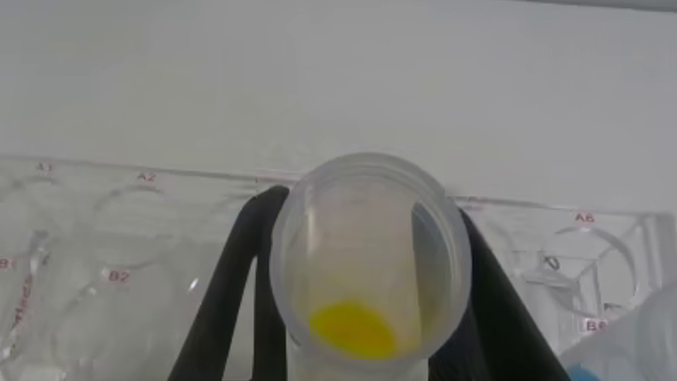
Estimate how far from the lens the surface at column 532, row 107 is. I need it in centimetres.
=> approximately 30 cm
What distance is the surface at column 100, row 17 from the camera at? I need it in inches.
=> approximately 13 in
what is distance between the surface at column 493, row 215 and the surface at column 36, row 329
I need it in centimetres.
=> approximately 21 cm
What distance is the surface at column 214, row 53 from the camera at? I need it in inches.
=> approximately 12 in
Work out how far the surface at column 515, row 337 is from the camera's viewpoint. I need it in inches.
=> approximately 3 in
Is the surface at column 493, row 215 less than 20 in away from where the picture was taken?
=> yes
